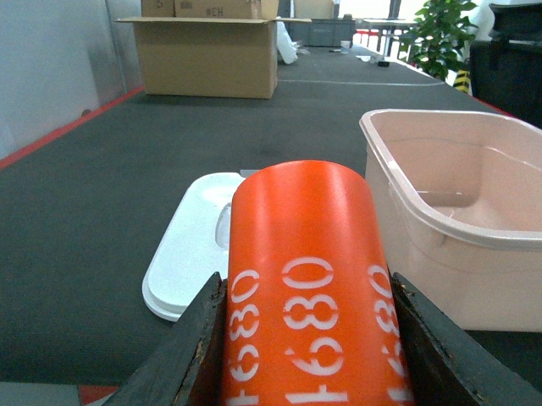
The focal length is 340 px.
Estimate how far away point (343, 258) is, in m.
0.079
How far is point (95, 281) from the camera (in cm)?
41.2
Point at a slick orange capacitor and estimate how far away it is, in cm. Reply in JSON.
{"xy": [306, 278], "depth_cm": 7.6}
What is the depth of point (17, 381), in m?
0.337
